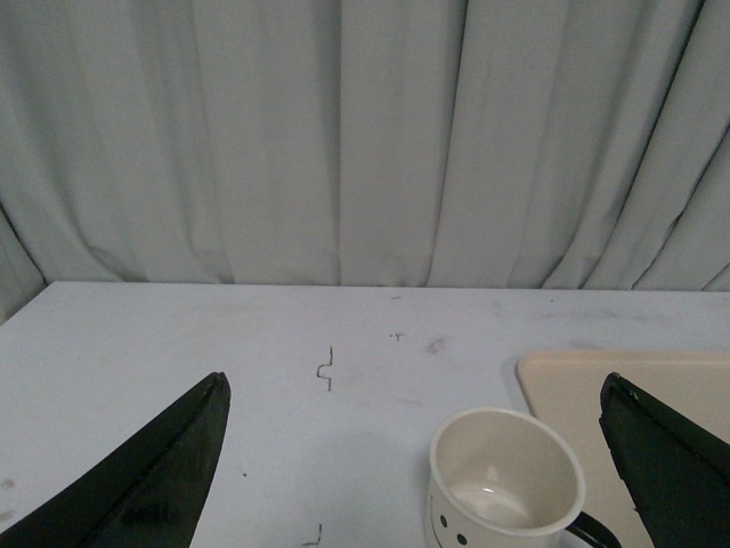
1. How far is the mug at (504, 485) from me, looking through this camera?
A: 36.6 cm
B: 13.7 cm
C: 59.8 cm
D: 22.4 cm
A
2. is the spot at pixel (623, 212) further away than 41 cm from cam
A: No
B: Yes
B
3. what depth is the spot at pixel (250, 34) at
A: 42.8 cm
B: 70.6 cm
A
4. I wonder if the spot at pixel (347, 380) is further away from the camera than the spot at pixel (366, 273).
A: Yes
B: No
B
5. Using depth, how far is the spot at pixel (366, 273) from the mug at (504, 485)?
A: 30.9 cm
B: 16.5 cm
A
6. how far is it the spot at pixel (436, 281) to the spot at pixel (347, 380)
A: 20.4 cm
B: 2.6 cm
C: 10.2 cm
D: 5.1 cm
A
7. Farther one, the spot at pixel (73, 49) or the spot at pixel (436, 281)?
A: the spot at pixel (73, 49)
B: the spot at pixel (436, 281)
B
